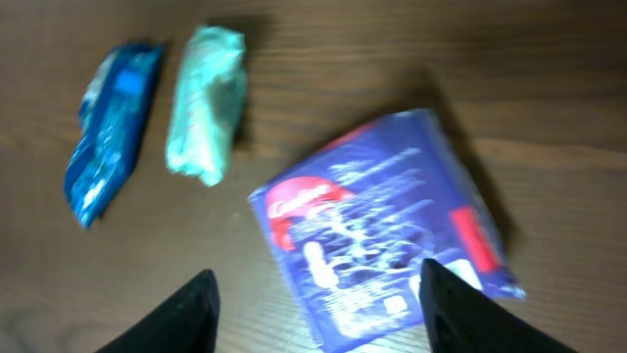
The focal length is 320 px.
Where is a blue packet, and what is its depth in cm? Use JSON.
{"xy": [120, 88], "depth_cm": 27.4}
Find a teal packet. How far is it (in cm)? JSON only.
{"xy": [210, 94], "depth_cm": 23.2}
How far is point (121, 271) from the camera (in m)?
0.321
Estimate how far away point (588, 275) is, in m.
0.203
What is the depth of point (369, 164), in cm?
18.3
